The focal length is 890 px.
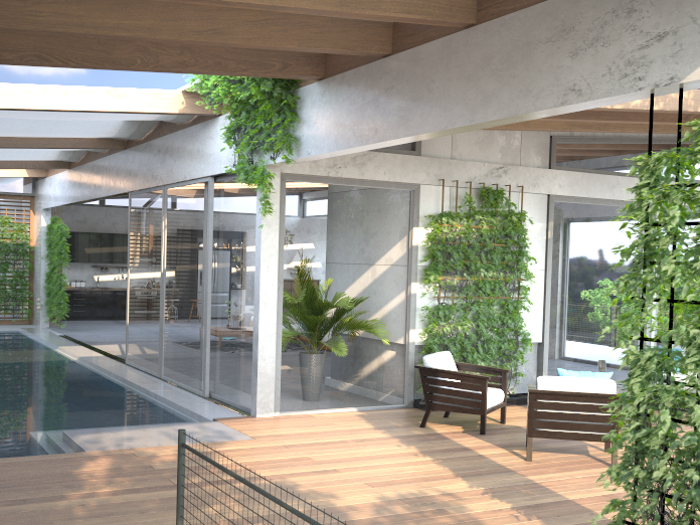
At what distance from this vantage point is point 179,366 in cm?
1184

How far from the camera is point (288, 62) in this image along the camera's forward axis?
821cm

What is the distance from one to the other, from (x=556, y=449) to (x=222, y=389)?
13.7 feet

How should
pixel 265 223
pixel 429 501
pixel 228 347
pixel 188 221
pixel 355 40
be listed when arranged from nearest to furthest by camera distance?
pixel 429 501 → pixel 355 40 → pixel 265 223 → pixel 228 347 → pixel 188 221

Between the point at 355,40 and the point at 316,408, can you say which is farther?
the point at 316,408

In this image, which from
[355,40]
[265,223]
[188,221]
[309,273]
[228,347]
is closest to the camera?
[355,40]

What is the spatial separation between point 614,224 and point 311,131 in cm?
539

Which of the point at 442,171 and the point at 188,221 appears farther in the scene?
the point at 188,221

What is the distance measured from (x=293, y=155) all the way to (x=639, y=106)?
3.55 metres

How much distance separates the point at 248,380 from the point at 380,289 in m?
1.85

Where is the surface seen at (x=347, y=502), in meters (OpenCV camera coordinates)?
(-0.02, 1.71, 6.29)

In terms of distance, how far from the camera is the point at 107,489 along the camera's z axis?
6421mm

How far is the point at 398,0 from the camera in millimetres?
6070

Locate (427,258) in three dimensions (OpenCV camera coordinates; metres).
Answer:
(0.92, -0.04, 10.52)

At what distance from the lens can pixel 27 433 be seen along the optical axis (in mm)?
8734

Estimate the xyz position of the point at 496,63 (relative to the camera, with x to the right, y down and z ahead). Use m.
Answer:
(1.00, -1.35, 6.14)

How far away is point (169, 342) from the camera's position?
40.2ft

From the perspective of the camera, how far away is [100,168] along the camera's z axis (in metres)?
15.8

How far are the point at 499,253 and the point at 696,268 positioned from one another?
20.5 ft

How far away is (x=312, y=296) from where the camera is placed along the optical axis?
32.6ft

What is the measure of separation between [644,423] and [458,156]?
6.37m

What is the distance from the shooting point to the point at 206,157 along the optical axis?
11057mm

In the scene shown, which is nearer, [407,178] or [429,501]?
[429,501]
